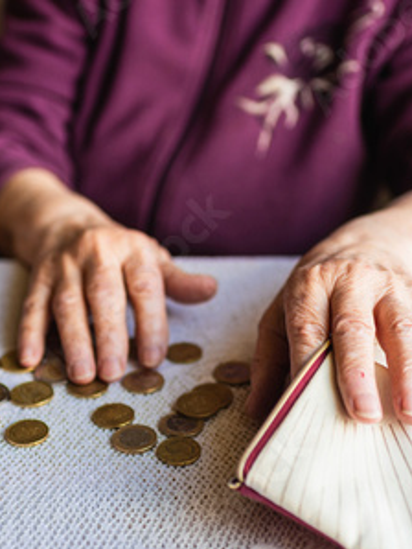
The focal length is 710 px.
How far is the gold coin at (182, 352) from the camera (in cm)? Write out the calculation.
Edge pixels: (166, 353), (202, 353)
Real size ≈ 3.2 cm
Size in the image = 202 − 166 = 36 px
Depth = focal length × real size / size in the image = 710 × 3.2 / 36 = 63.1 cm
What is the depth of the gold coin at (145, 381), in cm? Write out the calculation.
Edge pixels: (120, 383), (164, 380)
Real size ≈ 3.7 cm
Size in the image = √((164 − 120)² + (383 − 380)²) = 44 px
Depth = focal length × real size / size in the image = 710 × 3.7 / 44 = 59.7 cm
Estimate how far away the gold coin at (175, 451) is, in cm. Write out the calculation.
Edge pixels: (155, 451), (201, 451)
Real size ≈ 3.3 cm
Size in the image = 201 − 155 = 46 px
Depth = focal length × real size / size in the image = 710 × 3.3 / 46 = 50.9 cm
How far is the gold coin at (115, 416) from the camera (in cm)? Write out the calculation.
Edge pixels: (90, 418), (134, 413)
Real size ≈ 3.4 cm
Size in the image = √((134 − 90)² + (418 − 413)²) = 44 px
Depth = focal length × real size / size in the image = 710 × 3.4 / 44 = 54.9 cm
